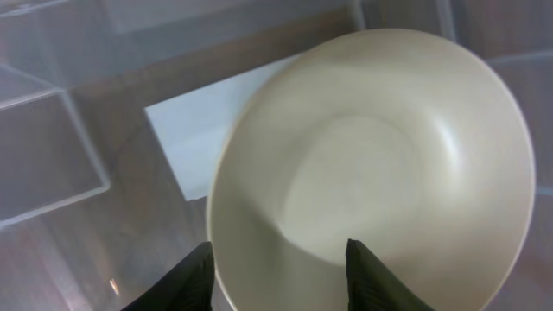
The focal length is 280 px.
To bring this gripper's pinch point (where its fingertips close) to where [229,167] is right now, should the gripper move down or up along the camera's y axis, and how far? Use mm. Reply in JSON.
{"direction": "up", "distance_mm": 28}

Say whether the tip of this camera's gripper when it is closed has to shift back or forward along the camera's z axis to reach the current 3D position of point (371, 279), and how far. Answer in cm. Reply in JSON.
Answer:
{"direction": "back", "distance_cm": 2.7}

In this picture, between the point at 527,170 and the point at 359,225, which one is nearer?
the point at 527,170

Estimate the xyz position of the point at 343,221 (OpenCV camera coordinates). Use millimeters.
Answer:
(54, 52, 217)

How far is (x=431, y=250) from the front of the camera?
20.7 cm

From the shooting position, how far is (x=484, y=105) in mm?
172

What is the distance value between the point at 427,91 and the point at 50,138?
9.82 inches

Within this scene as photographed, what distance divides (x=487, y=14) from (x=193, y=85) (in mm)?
242

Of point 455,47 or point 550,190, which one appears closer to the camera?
point 455,47

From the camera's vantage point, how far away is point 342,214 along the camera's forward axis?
0.22 metres

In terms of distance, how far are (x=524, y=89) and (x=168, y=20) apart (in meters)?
0.28

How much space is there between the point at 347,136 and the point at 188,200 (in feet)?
0.42

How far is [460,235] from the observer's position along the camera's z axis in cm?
19.8

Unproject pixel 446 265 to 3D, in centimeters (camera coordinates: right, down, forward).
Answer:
(12.1, 7.8, 19.6)

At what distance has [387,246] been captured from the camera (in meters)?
0.22

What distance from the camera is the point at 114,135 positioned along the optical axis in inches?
7.46

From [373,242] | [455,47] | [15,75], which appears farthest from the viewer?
[373,242]

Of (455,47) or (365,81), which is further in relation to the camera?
(365,81)

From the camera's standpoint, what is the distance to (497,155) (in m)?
0.18

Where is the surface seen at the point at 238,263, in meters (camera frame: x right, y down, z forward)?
(-0.020, 0.063, 0.162)

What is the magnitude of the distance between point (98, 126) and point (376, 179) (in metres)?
0.20

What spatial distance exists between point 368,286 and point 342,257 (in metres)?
0.16

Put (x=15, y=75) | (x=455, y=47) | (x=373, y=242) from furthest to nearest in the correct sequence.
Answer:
(x=373, y=242), (x=15, y=75), (x=455, y=47)

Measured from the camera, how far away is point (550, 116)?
8.24 inches

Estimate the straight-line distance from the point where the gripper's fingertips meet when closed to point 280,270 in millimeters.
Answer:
109

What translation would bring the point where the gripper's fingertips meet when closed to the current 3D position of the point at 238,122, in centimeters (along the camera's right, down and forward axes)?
(-1.8, -5.2, 5.0)

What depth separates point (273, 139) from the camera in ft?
0.60
